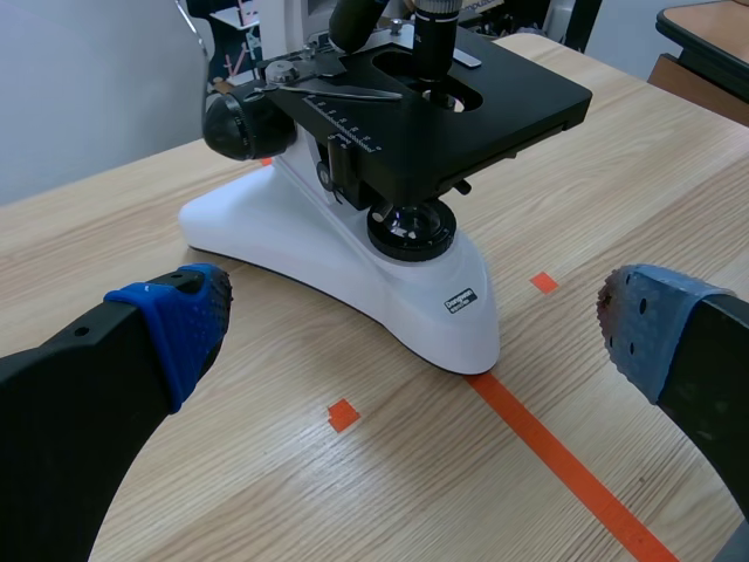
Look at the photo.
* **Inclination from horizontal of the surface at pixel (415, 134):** 2°
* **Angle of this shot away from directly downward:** 41°
